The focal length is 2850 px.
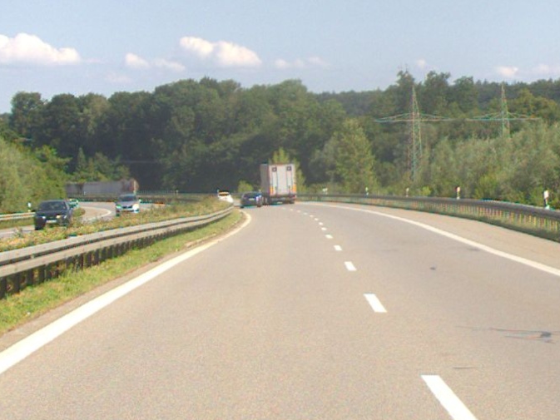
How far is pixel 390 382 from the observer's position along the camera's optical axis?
873 inches

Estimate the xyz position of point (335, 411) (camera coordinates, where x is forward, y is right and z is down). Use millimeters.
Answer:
(19201, 376, 1348)

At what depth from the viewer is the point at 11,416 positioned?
61.5 feet

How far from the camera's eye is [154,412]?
19.1m

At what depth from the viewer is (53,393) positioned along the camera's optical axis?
20737 mm

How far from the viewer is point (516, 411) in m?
19.3

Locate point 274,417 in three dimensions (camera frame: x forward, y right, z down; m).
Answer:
(18.78, -0.04, 1.36)

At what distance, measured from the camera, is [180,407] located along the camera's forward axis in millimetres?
19624

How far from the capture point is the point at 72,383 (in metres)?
21.8

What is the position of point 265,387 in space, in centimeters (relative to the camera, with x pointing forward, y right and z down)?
(2158, -11, 133)

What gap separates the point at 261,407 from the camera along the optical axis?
19587mm

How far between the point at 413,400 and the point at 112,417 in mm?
2434

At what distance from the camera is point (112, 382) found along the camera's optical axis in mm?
21930
